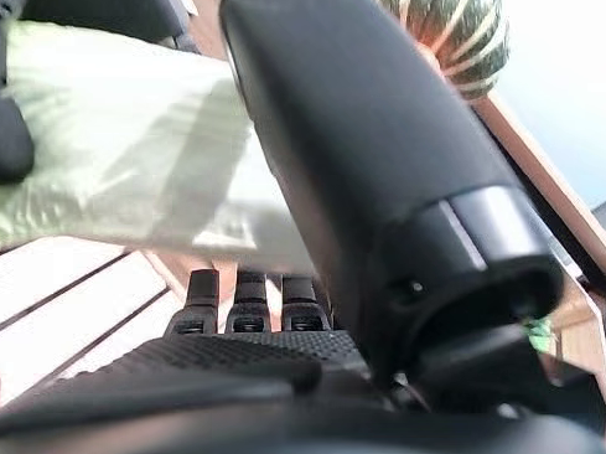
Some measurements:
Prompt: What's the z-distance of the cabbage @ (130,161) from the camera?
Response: 5.0 in

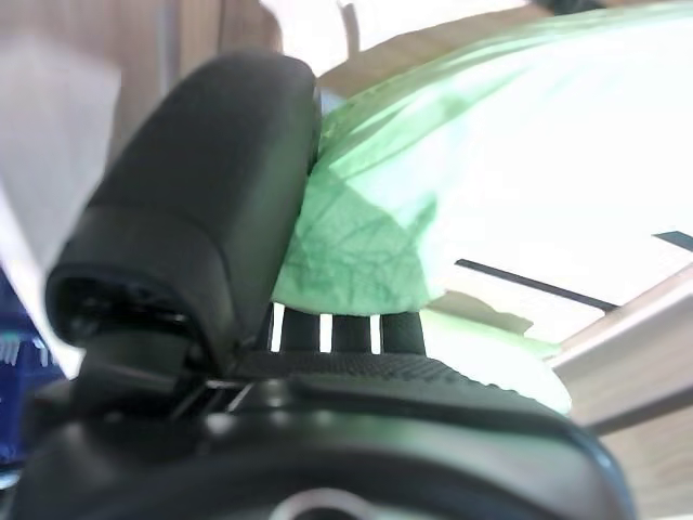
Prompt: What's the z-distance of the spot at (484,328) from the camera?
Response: 10.8 in

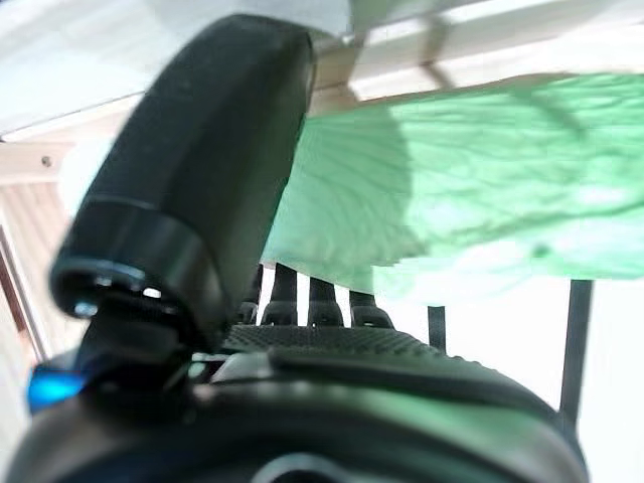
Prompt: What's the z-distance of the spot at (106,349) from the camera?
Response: 1.9 in

